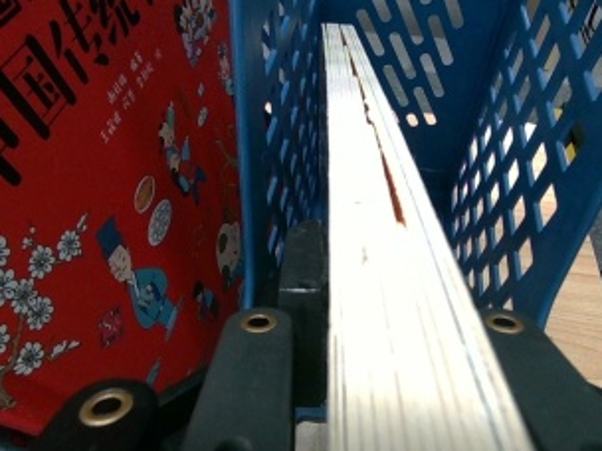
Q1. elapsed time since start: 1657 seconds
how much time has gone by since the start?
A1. it's been 1657 seconds since the start.

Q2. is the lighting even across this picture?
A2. no, the pale thing in the middle is very bright near the bottom while the gripper parts around it are dark.

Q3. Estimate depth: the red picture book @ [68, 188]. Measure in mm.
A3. 102

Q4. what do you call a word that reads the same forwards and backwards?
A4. it's called a palindrome, like 'level'.

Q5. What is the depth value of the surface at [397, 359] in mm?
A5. 62

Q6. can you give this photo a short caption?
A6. gripper holding something over a basket

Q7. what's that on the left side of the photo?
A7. a red book cover with cartoon drawings

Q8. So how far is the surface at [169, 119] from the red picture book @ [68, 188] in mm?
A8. 51

